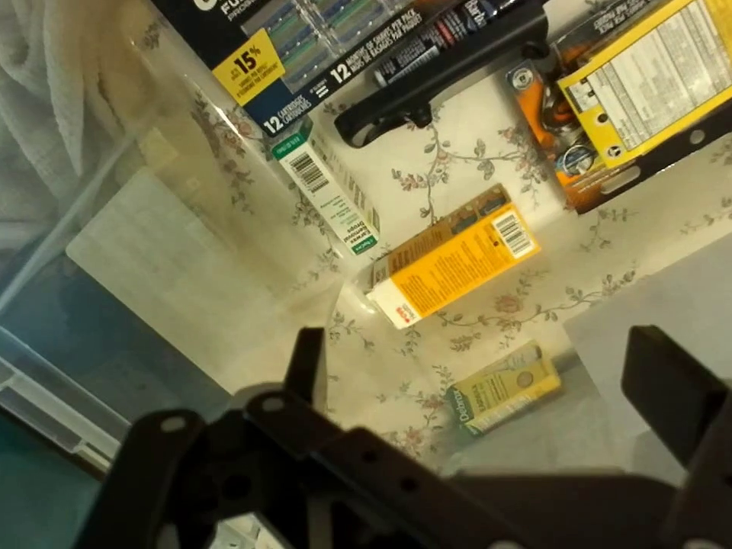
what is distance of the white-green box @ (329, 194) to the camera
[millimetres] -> 413
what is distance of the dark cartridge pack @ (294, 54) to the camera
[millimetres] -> 389
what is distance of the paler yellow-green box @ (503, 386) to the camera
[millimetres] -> 537
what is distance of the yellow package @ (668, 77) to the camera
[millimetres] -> 388
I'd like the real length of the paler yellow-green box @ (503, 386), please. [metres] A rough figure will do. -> 0.11
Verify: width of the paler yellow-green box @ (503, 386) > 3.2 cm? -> Yep
